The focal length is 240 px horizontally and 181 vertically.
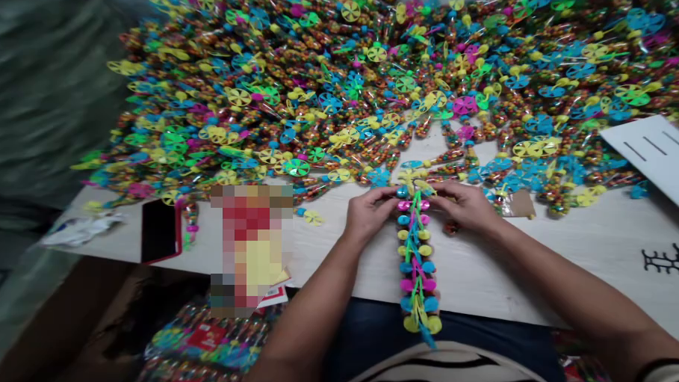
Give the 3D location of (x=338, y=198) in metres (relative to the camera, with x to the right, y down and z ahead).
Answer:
(0.002, 0.019, 0.469)

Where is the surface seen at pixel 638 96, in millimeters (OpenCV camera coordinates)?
(516, -219, 305)

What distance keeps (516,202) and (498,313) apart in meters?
0.23

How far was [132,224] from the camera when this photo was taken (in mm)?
615

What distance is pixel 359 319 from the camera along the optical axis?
41.3cm

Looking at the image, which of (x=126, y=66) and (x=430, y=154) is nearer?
(x=430, y=154)

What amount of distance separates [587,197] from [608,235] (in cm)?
8.4

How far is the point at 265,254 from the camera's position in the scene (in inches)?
22.11

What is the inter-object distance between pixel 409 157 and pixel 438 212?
0.498 ft

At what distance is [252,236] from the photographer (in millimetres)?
568

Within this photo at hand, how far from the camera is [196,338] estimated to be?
29.62 inches

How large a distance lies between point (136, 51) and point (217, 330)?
3.081ft

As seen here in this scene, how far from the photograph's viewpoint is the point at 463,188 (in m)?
0.31

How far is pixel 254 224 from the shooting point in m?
0.56

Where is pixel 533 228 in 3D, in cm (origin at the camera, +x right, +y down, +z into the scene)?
(32.1, 8.2, 34.0)

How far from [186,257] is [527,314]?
1.972ft

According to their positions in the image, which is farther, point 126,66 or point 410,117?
point 126,66

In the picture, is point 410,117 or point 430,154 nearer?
point 430,154

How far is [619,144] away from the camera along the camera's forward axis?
310 millimetres

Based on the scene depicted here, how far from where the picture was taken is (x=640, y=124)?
0.31 meters

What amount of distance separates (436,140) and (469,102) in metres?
0.11
